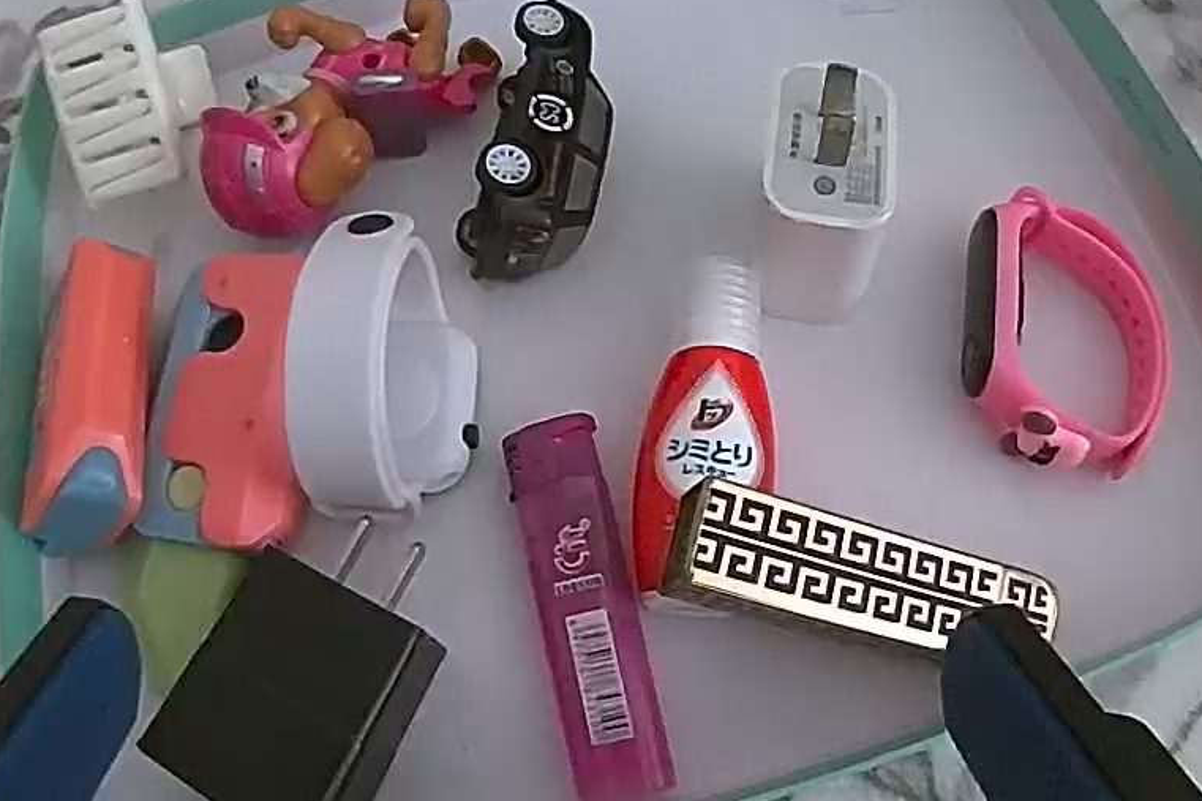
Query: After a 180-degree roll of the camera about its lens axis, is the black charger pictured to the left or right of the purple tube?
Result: Right
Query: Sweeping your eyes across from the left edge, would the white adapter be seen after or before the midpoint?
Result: After
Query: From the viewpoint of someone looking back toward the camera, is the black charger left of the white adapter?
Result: No
